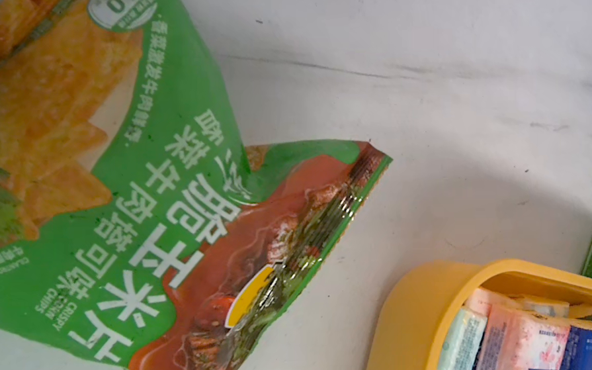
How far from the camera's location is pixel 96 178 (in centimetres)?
14.5

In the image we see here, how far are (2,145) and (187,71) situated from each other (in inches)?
2.11

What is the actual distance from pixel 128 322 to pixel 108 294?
0.011 m

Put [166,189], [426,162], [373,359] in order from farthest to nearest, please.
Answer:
[426,162]
[373,359]
[166,189]

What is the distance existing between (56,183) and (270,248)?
0.063 meters

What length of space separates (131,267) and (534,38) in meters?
0.279

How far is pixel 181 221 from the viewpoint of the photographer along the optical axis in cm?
14.4

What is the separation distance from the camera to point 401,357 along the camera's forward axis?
20.2 cm

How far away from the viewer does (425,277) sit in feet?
0.730

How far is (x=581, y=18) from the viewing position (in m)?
0.308

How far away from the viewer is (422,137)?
25.4cm

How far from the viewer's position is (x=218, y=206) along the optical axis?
0.467 ft

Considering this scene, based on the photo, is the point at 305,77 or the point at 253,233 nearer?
the point at 253,233

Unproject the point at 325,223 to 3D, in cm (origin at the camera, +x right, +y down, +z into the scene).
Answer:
(1.3, 1.5, 18.3)

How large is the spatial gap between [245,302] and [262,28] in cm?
11.6

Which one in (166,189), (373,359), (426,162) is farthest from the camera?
(426,162)

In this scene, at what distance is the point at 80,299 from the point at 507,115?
255mm

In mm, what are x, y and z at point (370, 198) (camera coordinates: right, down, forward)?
(42, 7, 241)

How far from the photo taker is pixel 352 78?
23.3cm

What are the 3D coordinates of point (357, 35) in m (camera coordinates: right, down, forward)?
(0.034, -0.070, 0.234)

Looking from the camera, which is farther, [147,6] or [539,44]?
[539,44]

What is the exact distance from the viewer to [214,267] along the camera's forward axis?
151mm

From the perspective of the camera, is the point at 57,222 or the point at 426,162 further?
the point at 426,162
